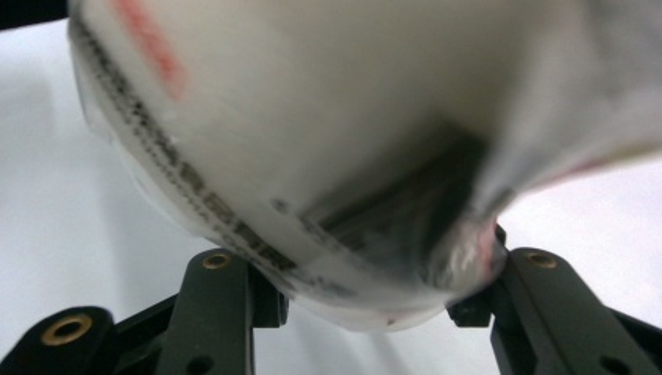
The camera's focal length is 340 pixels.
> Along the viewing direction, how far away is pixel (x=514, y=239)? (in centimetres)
About 16.2 centimetres
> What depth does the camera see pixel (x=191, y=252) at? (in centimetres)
About 15.6 centimetres
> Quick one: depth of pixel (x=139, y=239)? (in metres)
About 0.160 metres
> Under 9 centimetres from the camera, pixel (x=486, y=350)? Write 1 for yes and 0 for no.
0
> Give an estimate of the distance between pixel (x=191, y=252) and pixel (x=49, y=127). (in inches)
About 5.5 inches
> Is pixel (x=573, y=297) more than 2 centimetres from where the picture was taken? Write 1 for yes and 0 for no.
1
